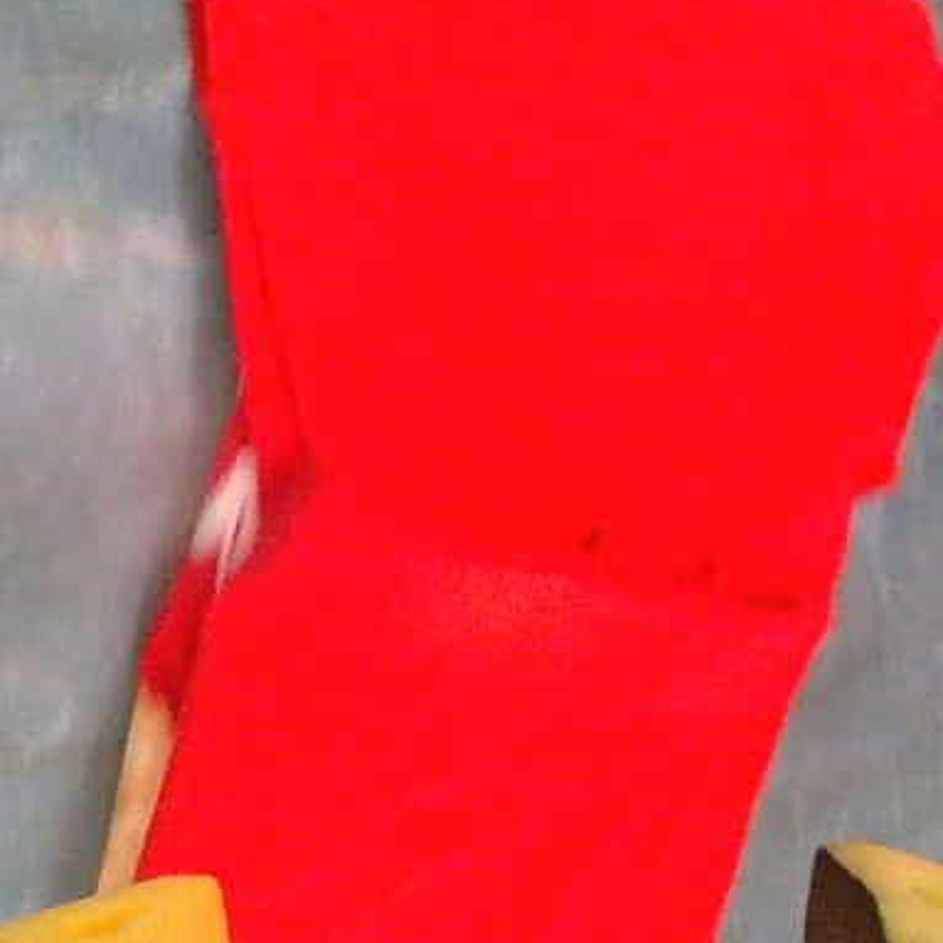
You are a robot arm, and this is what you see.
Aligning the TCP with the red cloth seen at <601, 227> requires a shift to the right.
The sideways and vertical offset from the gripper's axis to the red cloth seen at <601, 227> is 22 mm to the right and 36 mm up.
